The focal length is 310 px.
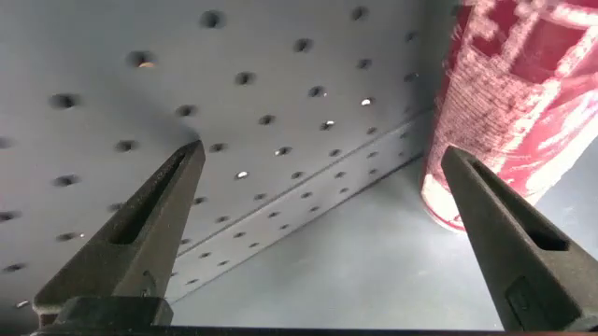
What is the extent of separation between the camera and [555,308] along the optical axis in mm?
69

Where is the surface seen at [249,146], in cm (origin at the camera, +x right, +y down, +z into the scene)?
(-2.3, -1.2, 14.4)

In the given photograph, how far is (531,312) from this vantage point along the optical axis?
77mm

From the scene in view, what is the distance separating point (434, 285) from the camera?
0.194 meters

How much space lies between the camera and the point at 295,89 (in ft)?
0.433

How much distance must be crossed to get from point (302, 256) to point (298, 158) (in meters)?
0.086

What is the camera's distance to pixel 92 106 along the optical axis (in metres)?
0.099

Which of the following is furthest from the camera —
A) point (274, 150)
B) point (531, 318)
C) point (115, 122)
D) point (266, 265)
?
point (266, 265)

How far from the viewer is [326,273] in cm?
21.2

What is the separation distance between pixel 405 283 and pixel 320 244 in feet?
0.204

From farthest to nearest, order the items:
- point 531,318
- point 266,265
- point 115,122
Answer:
1. point 266,265
2. point 115,122
3. point 531,318

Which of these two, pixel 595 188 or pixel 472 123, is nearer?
pixel 472 123

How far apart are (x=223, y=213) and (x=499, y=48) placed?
0.148 meters

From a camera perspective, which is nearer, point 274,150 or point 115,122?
point 115,122

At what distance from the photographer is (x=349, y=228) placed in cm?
22.3

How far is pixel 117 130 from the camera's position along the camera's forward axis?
10.9cm

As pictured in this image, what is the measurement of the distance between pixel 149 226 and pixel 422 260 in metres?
0.178

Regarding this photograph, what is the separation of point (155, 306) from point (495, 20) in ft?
0.425

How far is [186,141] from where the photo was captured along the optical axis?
126 mm

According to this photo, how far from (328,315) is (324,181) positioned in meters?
0.089

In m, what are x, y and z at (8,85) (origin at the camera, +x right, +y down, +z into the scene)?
(-0.082, -0.024, 0.085)

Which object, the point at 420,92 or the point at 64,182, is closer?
the point at 64,182

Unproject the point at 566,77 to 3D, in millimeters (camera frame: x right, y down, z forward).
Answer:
(89, -31, 100)
